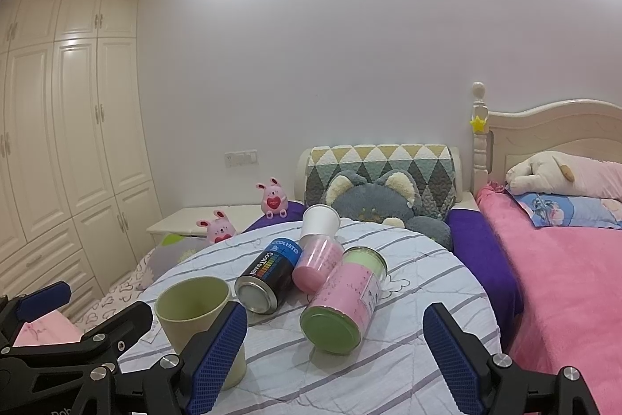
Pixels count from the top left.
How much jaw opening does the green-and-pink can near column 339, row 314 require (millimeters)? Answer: approx. 59 mm
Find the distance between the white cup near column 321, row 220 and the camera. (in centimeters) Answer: approx. 47.1 cm
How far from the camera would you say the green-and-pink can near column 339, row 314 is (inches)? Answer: approx. 9.6 in
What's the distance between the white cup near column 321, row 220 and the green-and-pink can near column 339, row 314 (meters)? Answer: approx. 0.248 m
